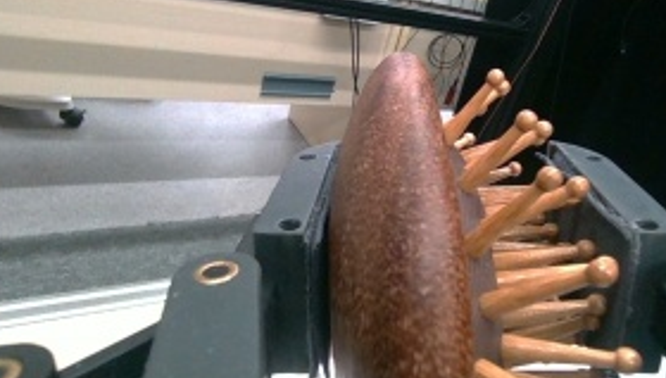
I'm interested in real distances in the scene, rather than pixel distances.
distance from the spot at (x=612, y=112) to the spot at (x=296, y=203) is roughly 140 cm
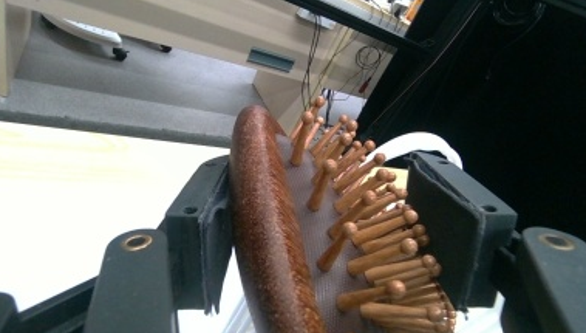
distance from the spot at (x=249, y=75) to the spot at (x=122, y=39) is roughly 75 cm
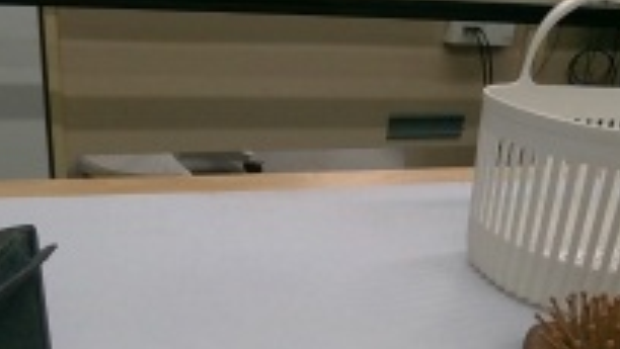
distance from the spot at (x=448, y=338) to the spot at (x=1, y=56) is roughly 126 cm
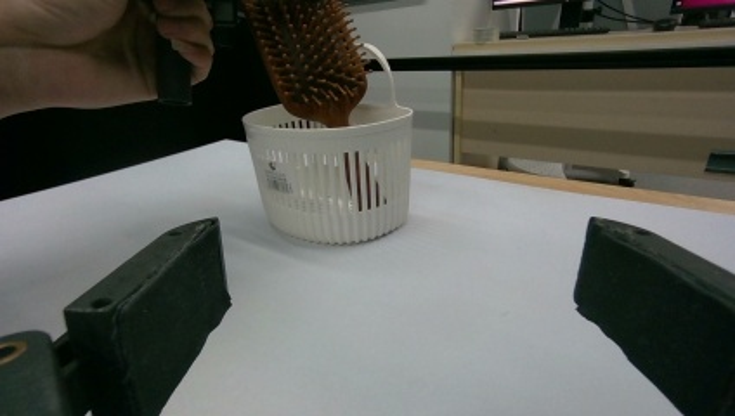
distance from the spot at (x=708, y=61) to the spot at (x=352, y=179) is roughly 97 cm
